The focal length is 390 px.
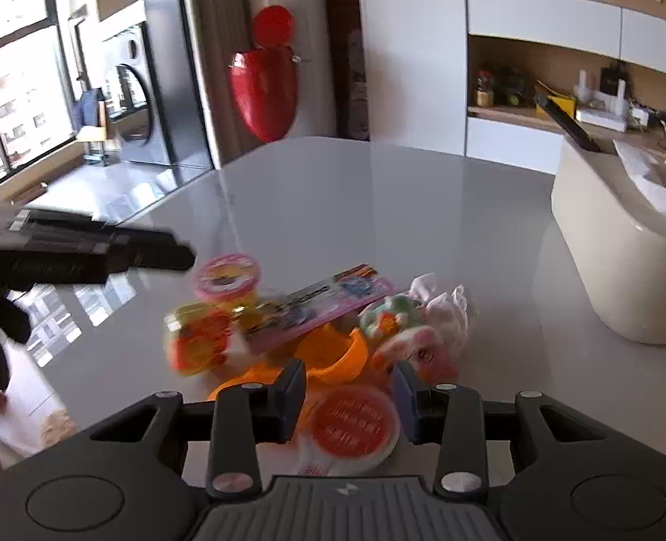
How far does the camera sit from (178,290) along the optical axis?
1.272 ft

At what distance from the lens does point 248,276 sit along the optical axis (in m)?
0.287

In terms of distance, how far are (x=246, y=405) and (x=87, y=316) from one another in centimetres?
36.5

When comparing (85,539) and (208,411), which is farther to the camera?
(208,411)

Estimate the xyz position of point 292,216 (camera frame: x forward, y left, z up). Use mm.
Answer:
(502, 53, 70)

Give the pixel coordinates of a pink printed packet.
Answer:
(323,303)

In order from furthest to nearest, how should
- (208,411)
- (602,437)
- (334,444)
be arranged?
(334,444) > (208,411) > (602,437)

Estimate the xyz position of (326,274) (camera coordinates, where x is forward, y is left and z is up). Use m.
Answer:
(0.408, 0.007, -0.004)

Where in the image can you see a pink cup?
[227, 278]

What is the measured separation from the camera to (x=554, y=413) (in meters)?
0.075

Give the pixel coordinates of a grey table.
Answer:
(395, 196)

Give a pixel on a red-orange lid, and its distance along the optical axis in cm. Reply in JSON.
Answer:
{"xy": [351, 425], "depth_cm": 19.7}

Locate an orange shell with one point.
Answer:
(338, 357)

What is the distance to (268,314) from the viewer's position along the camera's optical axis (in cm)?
28.8

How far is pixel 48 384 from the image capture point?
0.923 ft

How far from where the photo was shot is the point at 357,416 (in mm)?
201

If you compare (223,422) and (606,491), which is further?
(223,422)

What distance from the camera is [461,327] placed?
9.73 inches

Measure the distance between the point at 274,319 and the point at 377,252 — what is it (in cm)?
18.7

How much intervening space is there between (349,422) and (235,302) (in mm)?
128

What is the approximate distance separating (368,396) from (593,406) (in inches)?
7.73

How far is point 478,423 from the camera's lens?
0.074 m
